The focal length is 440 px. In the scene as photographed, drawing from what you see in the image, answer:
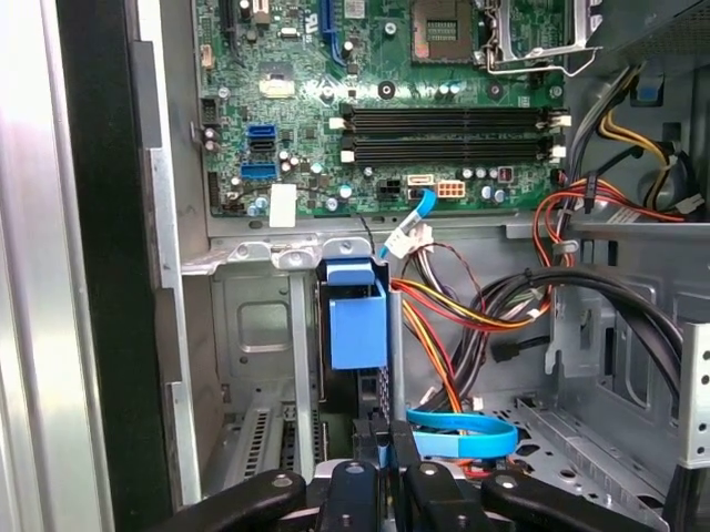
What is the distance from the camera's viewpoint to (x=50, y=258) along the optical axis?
5.23 inches

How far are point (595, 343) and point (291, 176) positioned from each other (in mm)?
229

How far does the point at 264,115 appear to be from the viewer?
11.30 inches

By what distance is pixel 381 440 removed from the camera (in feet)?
0.474

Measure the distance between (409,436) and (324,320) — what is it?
5.1cm

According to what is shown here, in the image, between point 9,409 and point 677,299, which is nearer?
point 9,409

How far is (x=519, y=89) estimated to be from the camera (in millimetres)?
304

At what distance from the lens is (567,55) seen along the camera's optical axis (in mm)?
287

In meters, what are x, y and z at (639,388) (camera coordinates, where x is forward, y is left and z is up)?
(0.312, -0.204, -0.084)

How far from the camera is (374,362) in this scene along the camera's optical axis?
0.166 m

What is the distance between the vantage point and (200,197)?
0.282 m

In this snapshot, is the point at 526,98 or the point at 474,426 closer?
the point at 474,426

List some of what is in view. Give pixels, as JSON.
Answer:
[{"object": "blue flat cable", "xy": [460, 433]}]

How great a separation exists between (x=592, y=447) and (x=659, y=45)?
0.253 meters

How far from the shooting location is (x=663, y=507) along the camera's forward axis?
21.2 centimetres

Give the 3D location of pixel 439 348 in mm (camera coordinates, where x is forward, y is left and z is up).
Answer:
(257, -49, -45)

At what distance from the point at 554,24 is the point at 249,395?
0.340 m

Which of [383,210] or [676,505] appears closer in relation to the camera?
[676,505]
